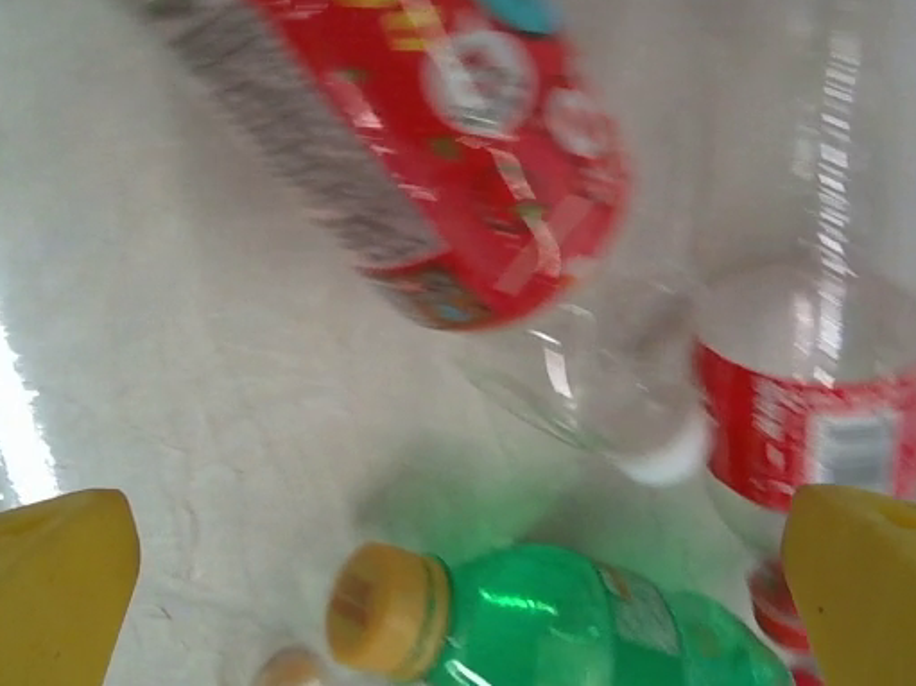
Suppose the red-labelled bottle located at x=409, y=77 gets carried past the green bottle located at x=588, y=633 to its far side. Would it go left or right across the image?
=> right
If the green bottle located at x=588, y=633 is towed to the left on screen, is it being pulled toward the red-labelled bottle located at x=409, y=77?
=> yes
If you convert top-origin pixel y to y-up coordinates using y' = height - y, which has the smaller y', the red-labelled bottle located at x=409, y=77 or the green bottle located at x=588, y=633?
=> the green bottle
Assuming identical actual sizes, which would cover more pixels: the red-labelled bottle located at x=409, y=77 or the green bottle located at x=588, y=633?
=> the red-labelled bottle
